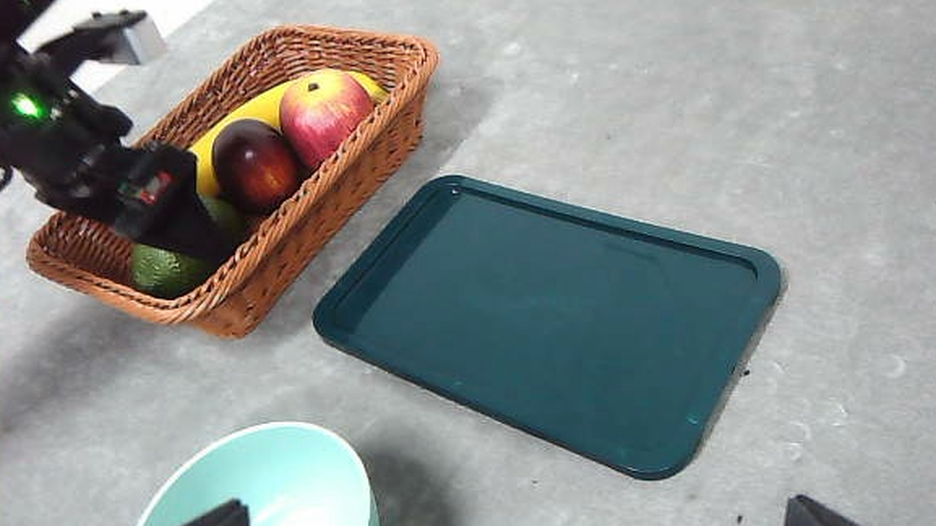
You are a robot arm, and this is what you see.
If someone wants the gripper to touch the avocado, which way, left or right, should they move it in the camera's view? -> Left
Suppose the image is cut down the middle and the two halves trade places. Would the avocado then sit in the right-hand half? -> Yes
